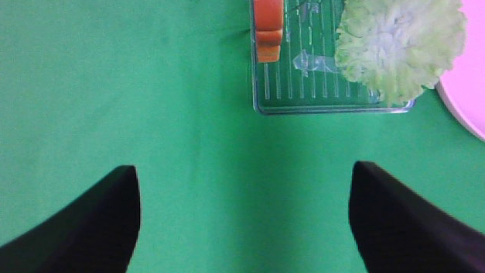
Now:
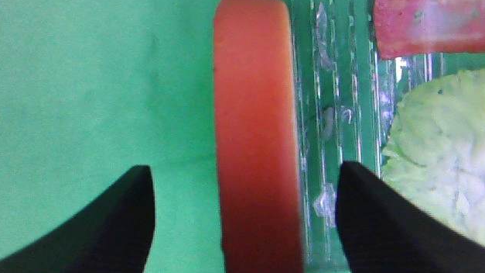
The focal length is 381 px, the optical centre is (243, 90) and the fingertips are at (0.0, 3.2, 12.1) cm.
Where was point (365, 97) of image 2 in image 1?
out of view
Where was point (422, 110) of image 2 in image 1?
[359, 2]
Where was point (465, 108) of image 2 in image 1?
out of view
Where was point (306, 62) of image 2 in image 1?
out of view
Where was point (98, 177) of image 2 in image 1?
[161, 39]
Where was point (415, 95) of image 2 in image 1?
out of view
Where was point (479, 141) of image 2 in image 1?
[388, 10]
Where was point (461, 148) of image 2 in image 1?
[379, 18]
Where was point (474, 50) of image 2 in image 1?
out of view
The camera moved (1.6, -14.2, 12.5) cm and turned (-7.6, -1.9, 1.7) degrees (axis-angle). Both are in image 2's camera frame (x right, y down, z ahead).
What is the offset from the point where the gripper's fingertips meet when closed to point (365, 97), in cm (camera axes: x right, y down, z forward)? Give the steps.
Match in image 1: out of view, so can't triangulate
Estimated depth ≈ 22.6 cm
Right of the camera = (x - centre x) × depth / focal length = (365 - 243) × 22.6 / 381 = 7.2 cm
Down from the camera = (y - centre y) × depth / focal length = (97 - 90) × 22.6 / 381 = 0.4 cm
Offset = (right, down, depth) - fingertips = (7.2, 0.4, 22.6) - (0.0, 3.2, 12.1) = (7.2, -2.8, 10.5) cm
Is that point where the fingertips would close? no
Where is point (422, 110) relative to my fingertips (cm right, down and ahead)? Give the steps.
Match in image 1: (359, 2)
Lens distortion: small
Without the rotation = (359, 2) rotated by (7.6, 1.9, -1.7) degrees = (375, -58)
Disparity in y = -58 - 110 = -168 px
Pixels from centre = -58 - 90 = -148 px
Depth = (focal length × move down - pixels from centre × move ahead) / disparity = (381 × (-14.2) - (-148) × 12.5) / (-168) = (-5410.2 - (-1850)) / (-168) = -3560.2 / (-168) = 21.2 cm
Right of the camera = (x - centre x) × depth / focal length = (422 - 243) × 21.2 / 381 = 10.0 cm
Down from the camera = (y - centre y) × depth / focal length = (110 - 90) × 21.2 / 381 = 1.1 cm
Offset = (right, down, depth) - fingertips = (10.0, 1.1, 21.2) - (0.0, 3.2, 12.1) = (10.0, -2.1, 9.1) cm
Is that point where the fingertips would close? no
